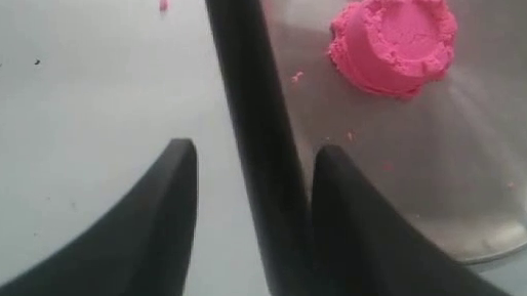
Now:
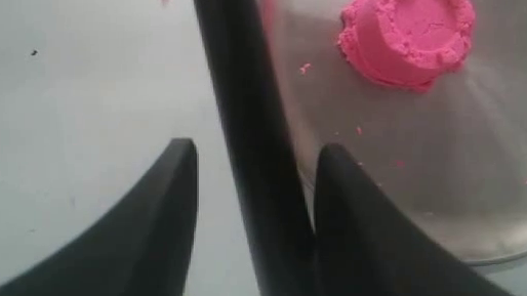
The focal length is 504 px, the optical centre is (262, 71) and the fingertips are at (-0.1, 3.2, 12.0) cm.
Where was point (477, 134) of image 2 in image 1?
[461, 139]
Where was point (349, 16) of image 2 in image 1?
[338, 28]
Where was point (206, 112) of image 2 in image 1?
[204, 119]
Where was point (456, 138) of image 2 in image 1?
[442, 143]
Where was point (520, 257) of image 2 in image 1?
[504, 256]
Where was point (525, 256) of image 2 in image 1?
[509, 255]
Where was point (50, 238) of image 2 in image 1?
[51, 241]
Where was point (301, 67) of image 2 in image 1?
[294, 75]
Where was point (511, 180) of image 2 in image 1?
[494, 183]
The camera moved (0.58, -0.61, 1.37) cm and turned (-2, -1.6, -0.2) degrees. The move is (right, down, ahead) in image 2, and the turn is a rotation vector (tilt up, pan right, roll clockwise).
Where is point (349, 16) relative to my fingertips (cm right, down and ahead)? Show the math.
In image 1: (338, 28)
Lens distortion: small
With the camera's turn undone = (338, 28) rotated by (2, 1.6, 0.2) degrees = (353, 10)
Parallax in y = 10 - 16 = -6 px, too small to triangulate
Estimated depth ~ 33.8 cm
Right of the camera = (x - centre x) * depth / focal length = (349 - 262) * 33.8 / 504 = 5.8 cm
Down from the camera = (y - centre y) * depth / focal length = (16 - 71) * 33.8 / 504 = -3.7 cm
Offset = (right, down, depth) - fingertips = (5.8, -3.7, 33.8) - (-0.1, 3.2, 12.0) = (5.9, -6.9, 21.8) cm
If I closed now, would that point be between the fingertips? no
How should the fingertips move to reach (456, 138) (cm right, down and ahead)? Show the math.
In image 1: (442, 143)
Lens distortion: small
With the camera's turn undone = (442, 143) rotated by (2, 1.6, 0.2) degrees = (457, 126)
Parallax in y = 126 - 138 = -12 px
Pixels from centre = 126 - 71 = 55 px
Depth = (focal length * move down - pixels from centre * move ahead) / parallax = (504 * (-0.61) - 55 * 1.37) / (-12) = (-307.44 - 75.35) / (-12) = -382.79 / (-12) = 31.9 cm
Right of the camera = (x - centre x) * depth / focal length = (456 - 262) * 31.9 / 504 = 12.3 cm
Down from the camera = (y - centre y) * depth / focal length = (138 - 71) * 31.9 / 504 = 4.2 cm
Offset = (right, down, depth) - fingertips = (12.3, 4.2, 31.9) - (-0.1, 3.2, 12.0) = (12.4, 1.0, 19.9) cm
If I closed now, would that point be between the fingertips? no
